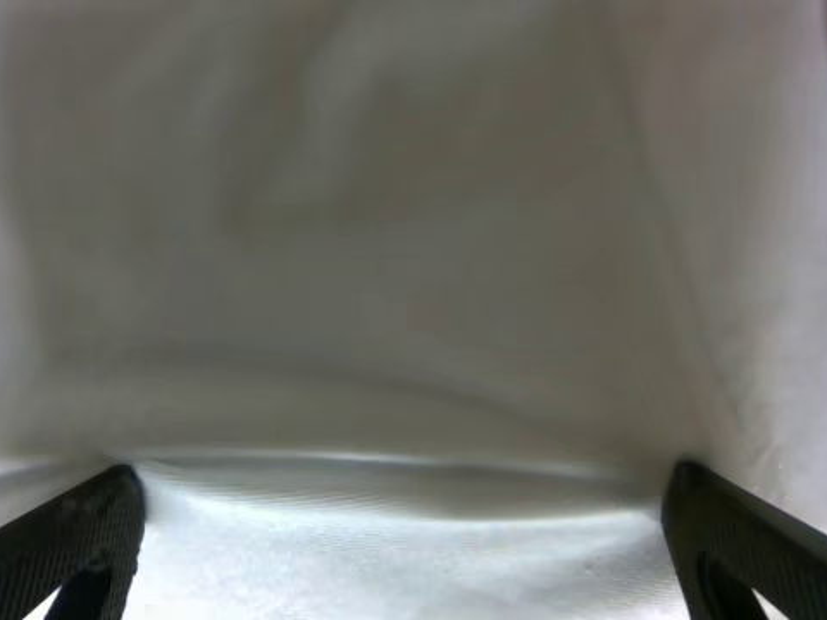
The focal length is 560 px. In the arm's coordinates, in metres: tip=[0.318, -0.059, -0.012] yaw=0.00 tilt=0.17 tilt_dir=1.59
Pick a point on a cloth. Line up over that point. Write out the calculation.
Cloth: at (393, 264)
Where the gripper would land: (400, 507)
Error right in the picture ≈ -0.001 m
Error up in the picture ≈ 0.042 m
Picture right, in the arm's axes = (cos(yaw), sin(yaw)) = (cos(0.00), sin(0.00)) = (1.000, 0.000)
Picture up, in the arm's axes = (-sin(yaw), cos(yaw)) = (0.000, 1.000)
Move = error right · picture right + error up · picture up = -0.001 · (1.000, 0.000) + 0.042 · (0.000, 1.000) = (-0.001, 0.042) m
Target = tip + move = (0.318, -0.059) + (-0.001, 0.042) = (0.317, -0.017) m
Distance to move = √((-0.001)² + 0.042²) = 0.042 m
Lined up before the move (within 0.02 m)? 0.042 ≥ 0.02, so no
